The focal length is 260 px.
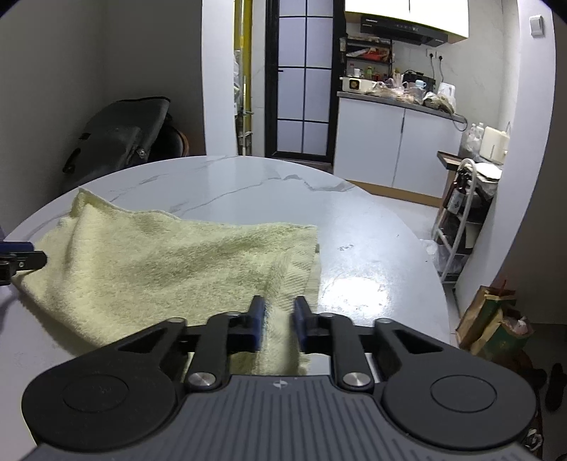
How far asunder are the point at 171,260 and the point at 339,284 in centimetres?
13.7

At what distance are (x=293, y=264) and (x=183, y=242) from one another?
10.5 centimetres

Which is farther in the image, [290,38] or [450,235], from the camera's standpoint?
[290,38]

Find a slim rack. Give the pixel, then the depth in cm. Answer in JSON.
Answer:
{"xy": [461, 227], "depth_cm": 97.5}

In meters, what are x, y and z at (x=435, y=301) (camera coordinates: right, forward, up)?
(0.125, 0.183, -0.050)

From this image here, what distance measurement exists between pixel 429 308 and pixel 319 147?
246.1cm

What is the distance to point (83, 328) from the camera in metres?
0.127

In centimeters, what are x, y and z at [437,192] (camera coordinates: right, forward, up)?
(123.6, 180.1, 38.2)

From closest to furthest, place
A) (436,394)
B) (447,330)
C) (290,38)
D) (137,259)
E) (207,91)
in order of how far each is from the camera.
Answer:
(436,394) → (447,330) → (137,259) → (207,91) → (290,38)

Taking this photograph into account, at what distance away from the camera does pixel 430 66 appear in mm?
1623

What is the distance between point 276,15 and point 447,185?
206.6 centimetres

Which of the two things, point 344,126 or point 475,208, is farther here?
point 344,126

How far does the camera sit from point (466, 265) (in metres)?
1.040

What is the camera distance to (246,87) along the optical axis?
7.215 feet

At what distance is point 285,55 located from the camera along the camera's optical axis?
78.31 inches

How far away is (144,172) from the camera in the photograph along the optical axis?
1.358ft

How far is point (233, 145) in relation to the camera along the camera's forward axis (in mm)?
1060

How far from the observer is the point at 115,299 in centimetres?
16.6
